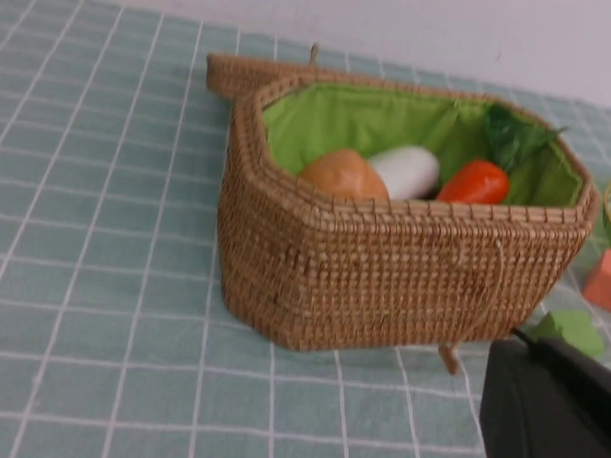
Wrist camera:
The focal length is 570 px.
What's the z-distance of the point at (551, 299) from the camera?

50.7 cm

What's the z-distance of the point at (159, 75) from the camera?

63.2 cm

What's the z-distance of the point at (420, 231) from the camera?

35.0 cm

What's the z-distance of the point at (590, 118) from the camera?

79.4 cm

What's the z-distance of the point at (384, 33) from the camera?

75.0 cm

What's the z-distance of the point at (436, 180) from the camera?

48.6 cm

